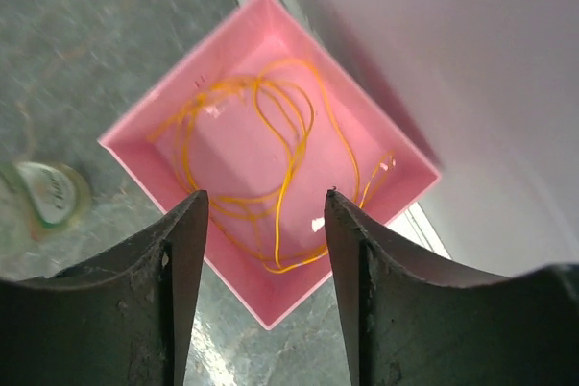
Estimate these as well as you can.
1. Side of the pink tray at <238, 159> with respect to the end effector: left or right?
left
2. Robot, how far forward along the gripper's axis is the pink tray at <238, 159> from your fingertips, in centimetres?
11.6
